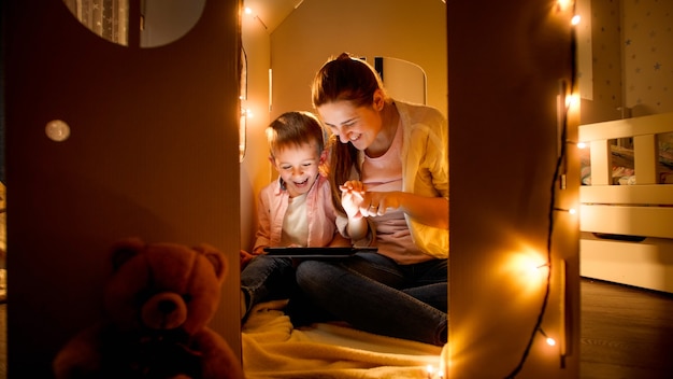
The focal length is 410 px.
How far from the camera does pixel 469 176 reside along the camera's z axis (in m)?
0.64

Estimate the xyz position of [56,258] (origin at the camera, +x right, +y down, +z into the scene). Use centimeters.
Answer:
(-44, 11, 64)

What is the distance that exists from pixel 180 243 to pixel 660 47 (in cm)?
334

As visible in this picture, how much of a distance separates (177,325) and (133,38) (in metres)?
0.45

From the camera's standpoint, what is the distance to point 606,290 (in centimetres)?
170

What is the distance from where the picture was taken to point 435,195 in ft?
4.07

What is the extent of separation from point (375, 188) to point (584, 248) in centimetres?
128

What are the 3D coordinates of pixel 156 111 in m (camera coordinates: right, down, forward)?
(-0.29, -0.13, 0.65)

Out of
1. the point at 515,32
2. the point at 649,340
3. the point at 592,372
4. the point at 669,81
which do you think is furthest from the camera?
the point at 669,81

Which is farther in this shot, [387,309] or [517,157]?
[387,309]

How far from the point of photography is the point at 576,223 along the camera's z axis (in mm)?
635

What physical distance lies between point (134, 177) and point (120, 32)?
71 cm

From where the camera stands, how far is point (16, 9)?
634 mm

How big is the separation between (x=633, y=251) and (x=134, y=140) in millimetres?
1965

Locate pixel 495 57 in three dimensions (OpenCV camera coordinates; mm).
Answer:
(250, -208, 639)

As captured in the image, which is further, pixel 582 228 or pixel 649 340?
pixel 582 228

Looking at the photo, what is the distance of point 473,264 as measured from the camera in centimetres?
64

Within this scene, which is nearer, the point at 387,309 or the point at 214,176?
the point at 214,176

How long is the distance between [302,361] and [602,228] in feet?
5.65

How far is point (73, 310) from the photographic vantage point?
0.64 meters

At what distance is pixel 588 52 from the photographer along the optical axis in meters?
2.83

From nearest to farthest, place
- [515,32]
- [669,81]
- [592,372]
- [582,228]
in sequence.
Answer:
[515,32], [592,372], [582,228], [669,81]

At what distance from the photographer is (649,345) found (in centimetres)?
98
